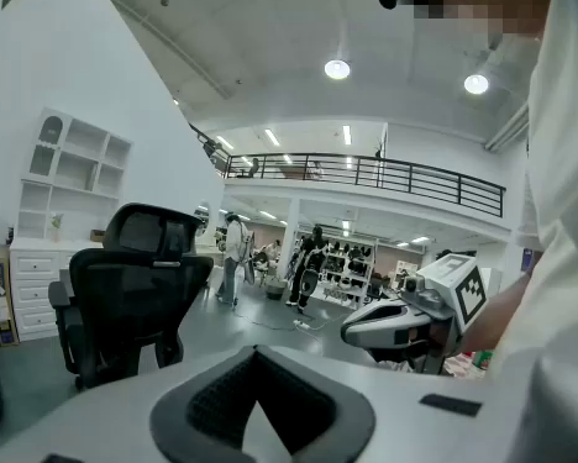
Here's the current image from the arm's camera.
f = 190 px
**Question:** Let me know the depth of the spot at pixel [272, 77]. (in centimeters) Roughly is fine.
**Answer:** 446 centimeters.

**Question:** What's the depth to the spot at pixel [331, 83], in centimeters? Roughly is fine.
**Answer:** 428 centimeters.

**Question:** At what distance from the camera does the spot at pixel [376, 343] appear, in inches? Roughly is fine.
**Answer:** 8 inches.

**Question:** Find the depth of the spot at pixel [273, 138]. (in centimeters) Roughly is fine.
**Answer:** 719 centimeters.

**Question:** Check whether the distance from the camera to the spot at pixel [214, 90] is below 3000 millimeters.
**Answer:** No.

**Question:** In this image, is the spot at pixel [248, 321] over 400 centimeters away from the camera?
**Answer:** No.

